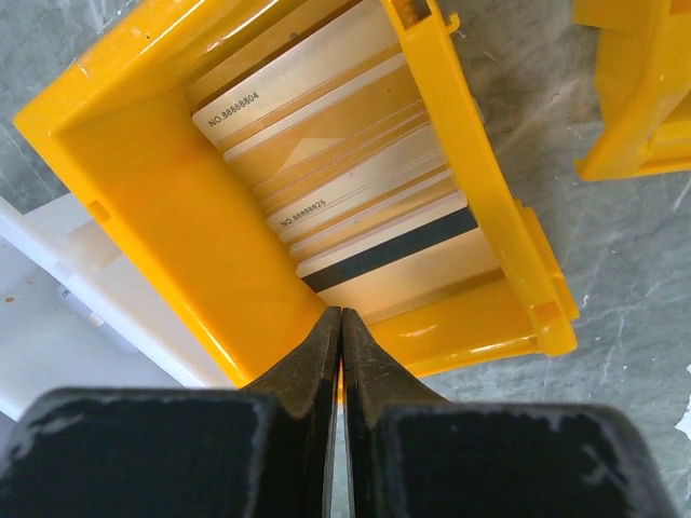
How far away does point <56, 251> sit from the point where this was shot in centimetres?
15.1cm.

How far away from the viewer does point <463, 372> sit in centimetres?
24.4cm.

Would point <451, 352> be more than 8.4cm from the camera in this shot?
Yep.

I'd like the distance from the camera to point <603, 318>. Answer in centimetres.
20.8cm.

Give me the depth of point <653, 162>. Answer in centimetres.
13.8cm.

